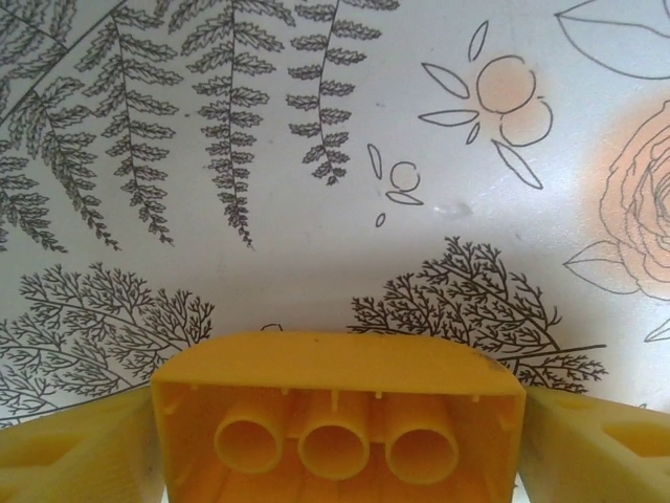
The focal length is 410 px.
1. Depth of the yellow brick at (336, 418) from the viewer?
Around 66 millimetres.
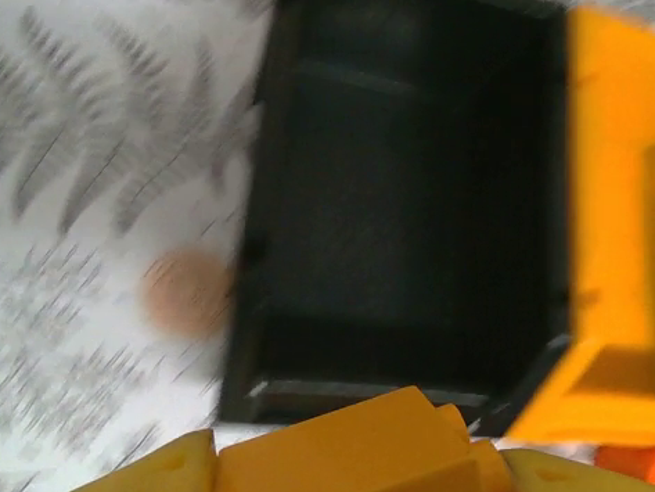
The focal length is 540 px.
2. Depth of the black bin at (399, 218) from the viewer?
Around 262 millimetres.
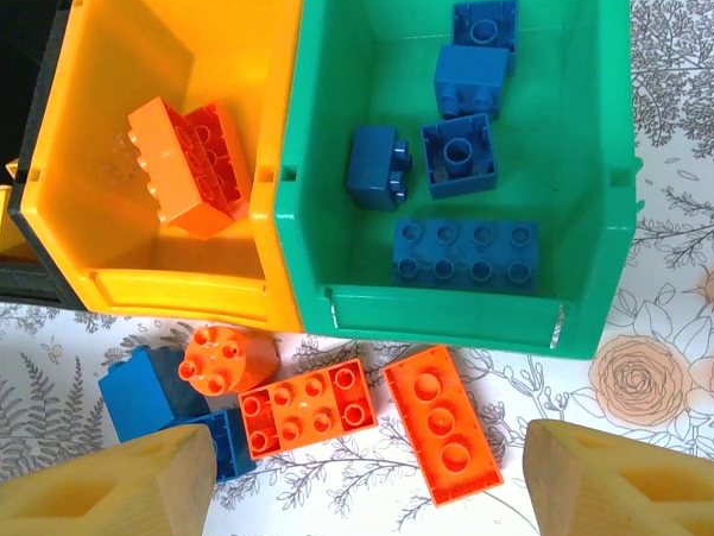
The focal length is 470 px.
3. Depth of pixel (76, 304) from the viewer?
Around 242 millimetres.
